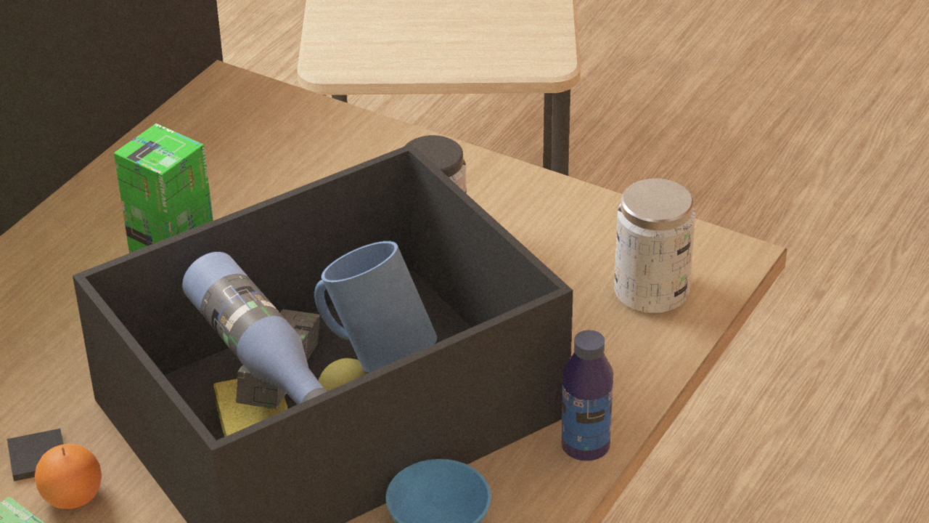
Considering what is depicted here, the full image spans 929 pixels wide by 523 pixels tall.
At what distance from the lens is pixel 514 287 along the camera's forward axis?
2015 millimetres

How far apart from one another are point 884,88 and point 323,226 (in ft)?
6.428

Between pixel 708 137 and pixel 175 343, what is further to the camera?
pixel 708 137

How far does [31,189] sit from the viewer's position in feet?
7.564

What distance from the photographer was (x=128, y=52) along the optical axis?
2390 mm

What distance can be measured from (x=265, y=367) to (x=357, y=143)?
588 millimetres

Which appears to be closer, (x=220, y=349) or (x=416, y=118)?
(x=220, y=349)

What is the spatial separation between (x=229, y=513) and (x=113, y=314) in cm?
23.8

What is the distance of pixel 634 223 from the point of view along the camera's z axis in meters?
2.090

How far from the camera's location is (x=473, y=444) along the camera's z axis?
6.458 feet

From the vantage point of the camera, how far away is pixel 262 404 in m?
1.945

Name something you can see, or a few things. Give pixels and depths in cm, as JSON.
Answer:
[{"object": "bottle", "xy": [250, 325], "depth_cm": 190.6}, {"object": "jar", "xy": [654, 245], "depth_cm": 209.2}]

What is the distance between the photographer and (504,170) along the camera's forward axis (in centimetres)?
236.9

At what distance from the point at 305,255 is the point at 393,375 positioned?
0.308 meters

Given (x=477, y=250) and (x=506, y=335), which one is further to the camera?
(x=477, y=250)

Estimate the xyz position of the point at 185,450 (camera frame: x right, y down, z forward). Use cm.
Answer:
(-26.2, 17.7, 183.4)

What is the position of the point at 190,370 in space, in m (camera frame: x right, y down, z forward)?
(-0.293, 0.116, 2.092)

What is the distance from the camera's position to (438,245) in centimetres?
213.7
